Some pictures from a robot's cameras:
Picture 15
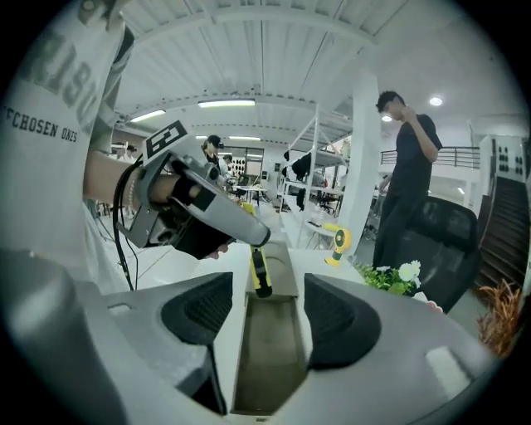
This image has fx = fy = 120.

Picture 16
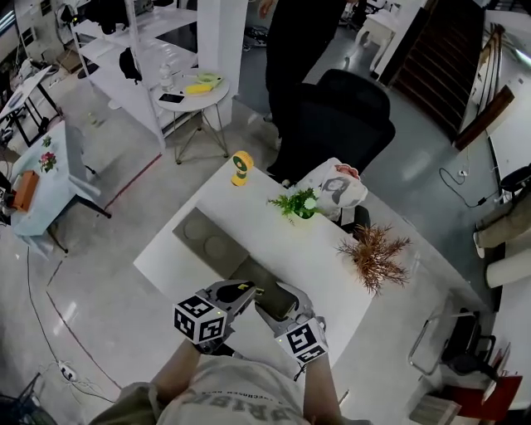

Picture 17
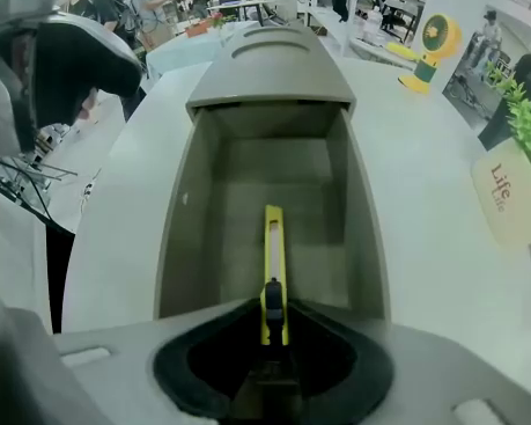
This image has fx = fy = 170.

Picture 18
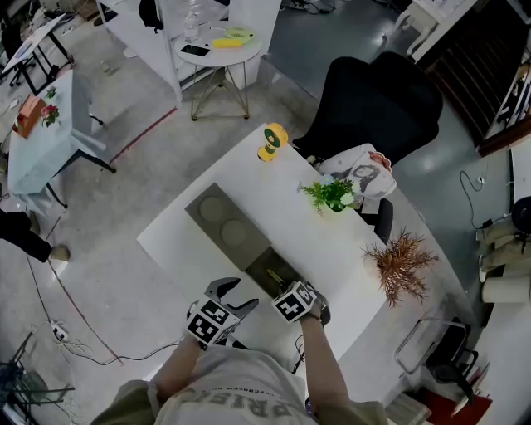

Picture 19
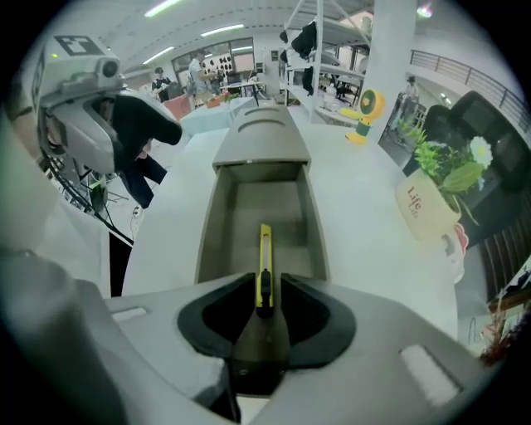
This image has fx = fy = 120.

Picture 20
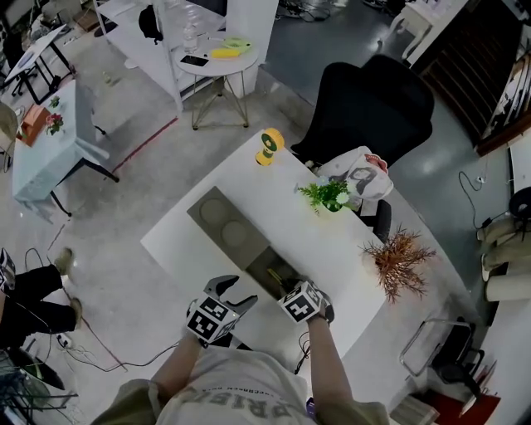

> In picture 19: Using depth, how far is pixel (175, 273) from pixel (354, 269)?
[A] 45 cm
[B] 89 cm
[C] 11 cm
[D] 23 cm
[D]
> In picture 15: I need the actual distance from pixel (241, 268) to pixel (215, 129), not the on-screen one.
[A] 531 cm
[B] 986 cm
[A]
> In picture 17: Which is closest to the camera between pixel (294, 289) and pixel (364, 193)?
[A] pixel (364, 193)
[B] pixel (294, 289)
[A]
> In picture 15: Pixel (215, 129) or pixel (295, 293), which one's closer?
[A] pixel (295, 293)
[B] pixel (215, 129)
[A]
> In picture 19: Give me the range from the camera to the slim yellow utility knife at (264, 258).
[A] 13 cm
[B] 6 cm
[A]
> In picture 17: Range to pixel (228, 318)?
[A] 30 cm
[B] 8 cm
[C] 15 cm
[B]
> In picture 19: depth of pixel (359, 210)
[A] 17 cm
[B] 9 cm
[A]
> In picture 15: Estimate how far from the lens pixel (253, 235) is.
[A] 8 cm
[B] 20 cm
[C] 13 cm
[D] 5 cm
[C]
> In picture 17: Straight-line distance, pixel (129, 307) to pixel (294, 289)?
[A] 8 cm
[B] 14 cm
[B]
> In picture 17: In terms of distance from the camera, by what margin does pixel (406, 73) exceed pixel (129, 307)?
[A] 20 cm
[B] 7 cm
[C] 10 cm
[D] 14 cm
[D]
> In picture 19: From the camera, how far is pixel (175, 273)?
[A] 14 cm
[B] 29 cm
[A]
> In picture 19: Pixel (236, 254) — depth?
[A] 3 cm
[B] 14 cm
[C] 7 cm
[B]
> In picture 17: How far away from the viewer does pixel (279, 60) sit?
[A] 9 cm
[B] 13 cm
[B]
